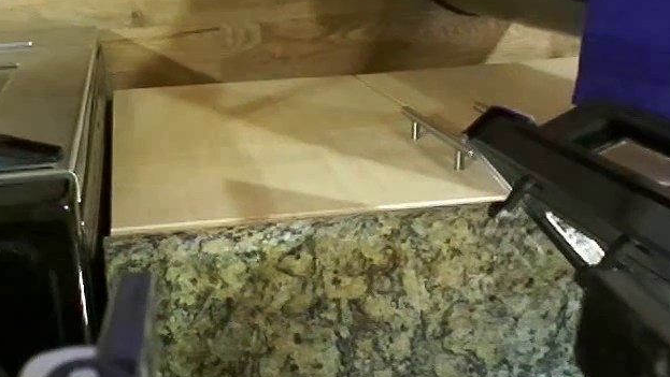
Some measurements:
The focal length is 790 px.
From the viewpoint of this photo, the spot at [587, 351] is 167 mm away.
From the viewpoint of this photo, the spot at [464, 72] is 1286 mm away.
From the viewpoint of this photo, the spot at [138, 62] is 1297 mm away.
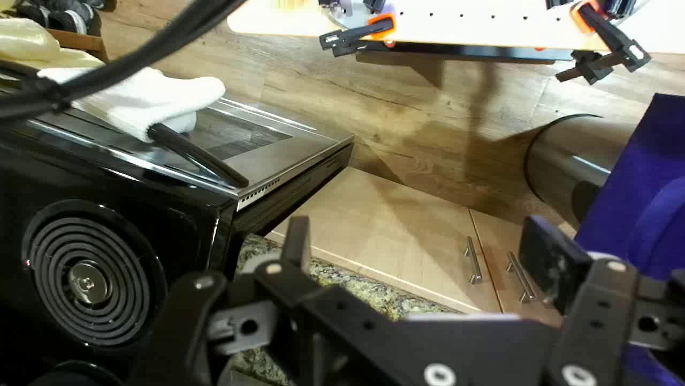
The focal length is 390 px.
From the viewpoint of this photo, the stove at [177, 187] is 492 mm away.
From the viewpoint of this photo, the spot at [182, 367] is 79 mm away.
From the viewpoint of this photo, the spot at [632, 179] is 554 mm away.
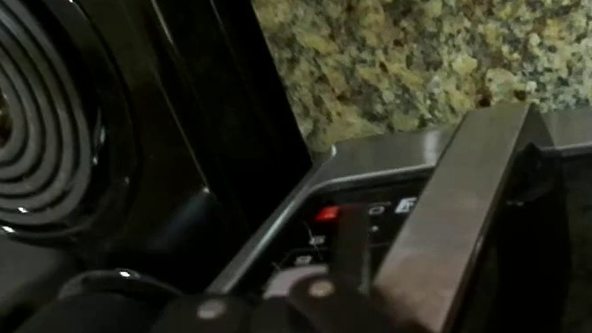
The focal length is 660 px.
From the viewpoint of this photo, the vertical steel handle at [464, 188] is 194 mm away.
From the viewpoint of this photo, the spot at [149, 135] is 405 mm away.
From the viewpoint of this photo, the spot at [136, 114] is 399 mm away.
